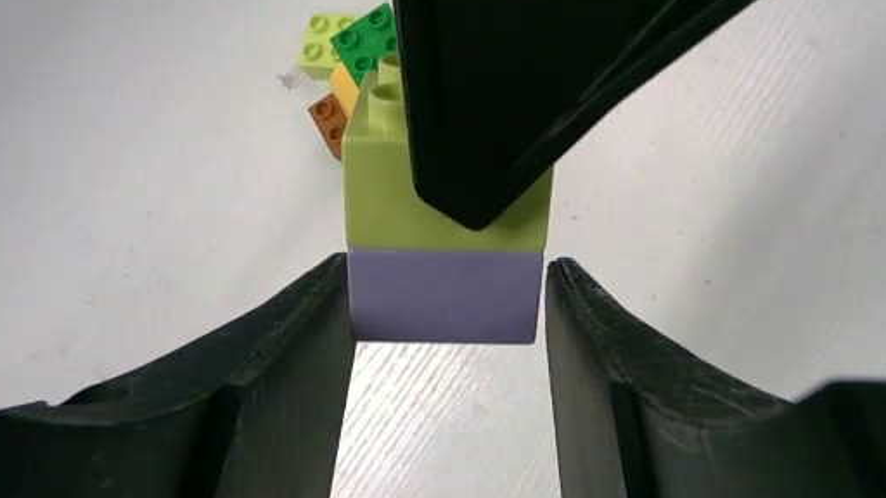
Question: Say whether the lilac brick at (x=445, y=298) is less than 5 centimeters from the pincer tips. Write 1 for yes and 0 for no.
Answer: 1

